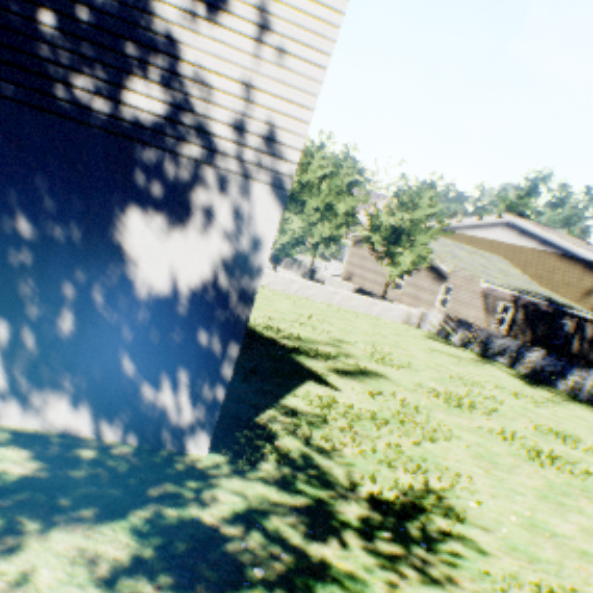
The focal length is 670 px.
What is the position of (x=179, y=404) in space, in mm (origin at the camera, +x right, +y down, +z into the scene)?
(-1488, 1345, 8209)

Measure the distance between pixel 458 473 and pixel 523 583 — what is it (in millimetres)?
3480

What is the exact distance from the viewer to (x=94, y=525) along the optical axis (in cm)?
593

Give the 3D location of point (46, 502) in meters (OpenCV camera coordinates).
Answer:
(-2.35, 1.92, 6.00)

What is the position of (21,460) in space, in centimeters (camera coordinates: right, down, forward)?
(-286, 170, 661)

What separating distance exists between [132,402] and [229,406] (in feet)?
10.6

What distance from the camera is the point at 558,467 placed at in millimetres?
14458

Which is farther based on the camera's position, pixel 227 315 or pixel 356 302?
pixel 356 302

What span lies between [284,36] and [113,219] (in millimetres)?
2914

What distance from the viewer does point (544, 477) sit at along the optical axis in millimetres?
13450

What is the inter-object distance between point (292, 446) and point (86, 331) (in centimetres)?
396

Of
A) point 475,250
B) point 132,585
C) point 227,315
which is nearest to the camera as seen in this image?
point 132,585

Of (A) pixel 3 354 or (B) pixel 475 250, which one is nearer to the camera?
(A) pixel 3 354

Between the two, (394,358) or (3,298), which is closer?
(3,298)

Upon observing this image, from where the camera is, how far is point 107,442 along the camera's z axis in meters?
7.84

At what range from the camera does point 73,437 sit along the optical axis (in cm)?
761

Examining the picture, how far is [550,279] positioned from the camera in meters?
50.9

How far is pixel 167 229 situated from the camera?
7637 millimetres

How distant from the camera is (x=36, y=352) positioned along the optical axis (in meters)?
7.28

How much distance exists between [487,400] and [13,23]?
17.2 m

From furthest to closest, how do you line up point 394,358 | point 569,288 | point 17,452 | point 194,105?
point 569,288 > point 394,358 > point 194,105 > point 17,452

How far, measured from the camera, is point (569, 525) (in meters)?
11.0

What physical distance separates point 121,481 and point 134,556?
1.40 meters
